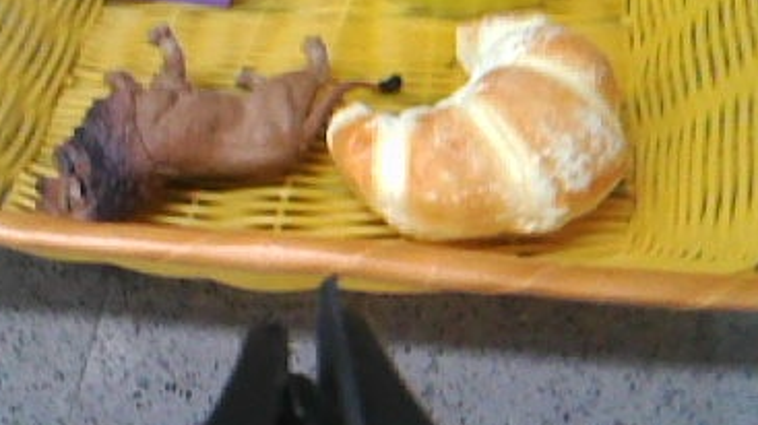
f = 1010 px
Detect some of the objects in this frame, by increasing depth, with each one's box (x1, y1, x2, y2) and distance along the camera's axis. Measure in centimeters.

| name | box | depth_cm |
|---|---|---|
| croissant | [326, 12, 630, 239] | 30.4 |
| brown lion figurine | [39, 25, 401, 221] | 33.0 |

